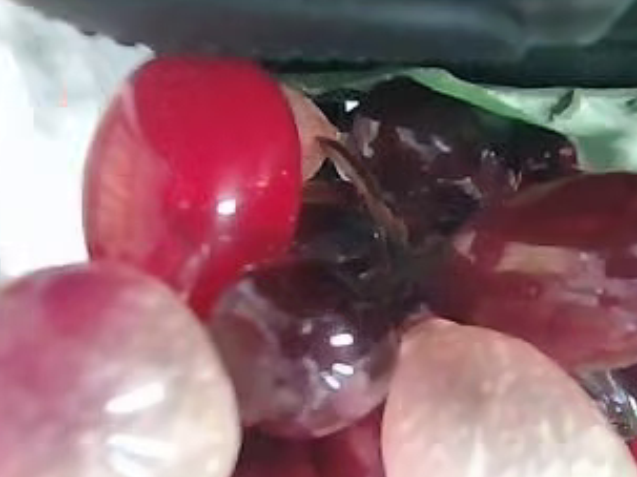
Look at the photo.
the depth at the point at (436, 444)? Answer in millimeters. Maybe 65 millimeters.
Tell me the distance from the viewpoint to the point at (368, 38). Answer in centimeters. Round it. Roughly 6 centimeters from the viewpoint.
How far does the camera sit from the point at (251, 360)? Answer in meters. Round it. 0.07 meters.
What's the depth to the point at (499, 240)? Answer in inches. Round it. It's roughly 3 inches from the lens.
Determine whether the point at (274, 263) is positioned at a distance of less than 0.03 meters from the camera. no
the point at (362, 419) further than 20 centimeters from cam no
